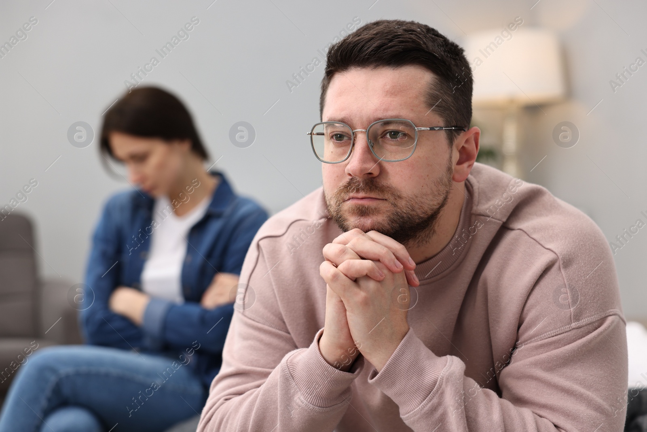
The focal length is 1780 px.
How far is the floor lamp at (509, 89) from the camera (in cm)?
326.8
